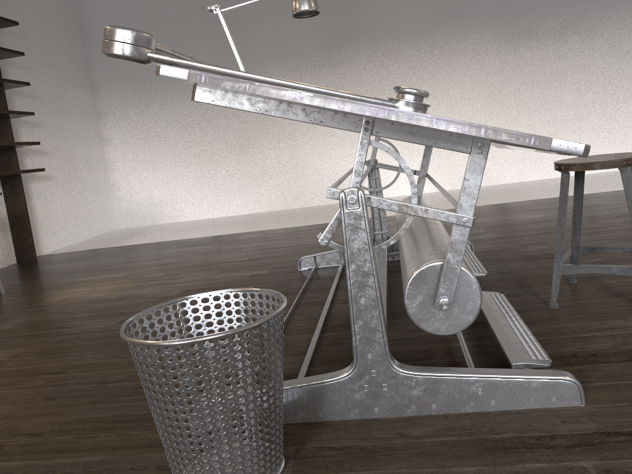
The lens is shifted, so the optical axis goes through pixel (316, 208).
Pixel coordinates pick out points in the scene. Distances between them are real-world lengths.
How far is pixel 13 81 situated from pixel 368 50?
3581mm

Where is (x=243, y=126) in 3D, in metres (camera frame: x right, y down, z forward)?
(-0.85, -0.96, 6.44)

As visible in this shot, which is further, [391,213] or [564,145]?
[391,213]

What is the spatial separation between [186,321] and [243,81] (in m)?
1.55

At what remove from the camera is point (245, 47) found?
6320 mm

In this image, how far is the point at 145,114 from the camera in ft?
21.6

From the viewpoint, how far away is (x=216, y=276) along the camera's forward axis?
327 centimetres

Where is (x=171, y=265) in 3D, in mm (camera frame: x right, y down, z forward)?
(-1012, 400, 3823)

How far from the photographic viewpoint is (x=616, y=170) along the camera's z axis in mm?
5970

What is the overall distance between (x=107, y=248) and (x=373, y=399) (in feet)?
14.2

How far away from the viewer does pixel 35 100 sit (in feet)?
18.1

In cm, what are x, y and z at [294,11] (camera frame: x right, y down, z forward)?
(-9, -80, 221)

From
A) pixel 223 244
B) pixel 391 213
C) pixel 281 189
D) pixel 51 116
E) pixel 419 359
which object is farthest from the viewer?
pixel 281 189

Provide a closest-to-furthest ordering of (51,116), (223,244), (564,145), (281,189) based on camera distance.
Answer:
(564,145)
(223,244)
(51,116)
(281,189)

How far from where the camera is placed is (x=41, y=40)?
5.74 m

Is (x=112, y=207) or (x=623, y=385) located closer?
(x=623, y=385)

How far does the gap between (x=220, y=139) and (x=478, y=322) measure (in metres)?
5.02

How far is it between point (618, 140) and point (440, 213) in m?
5.54

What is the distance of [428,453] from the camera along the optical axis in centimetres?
119

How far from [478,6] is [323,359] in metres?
5.24

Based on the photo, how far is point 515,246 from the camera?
3022mm

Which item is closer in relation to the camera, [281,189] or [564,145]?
[564,145]

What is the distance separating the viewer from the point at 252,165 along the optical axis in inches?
256
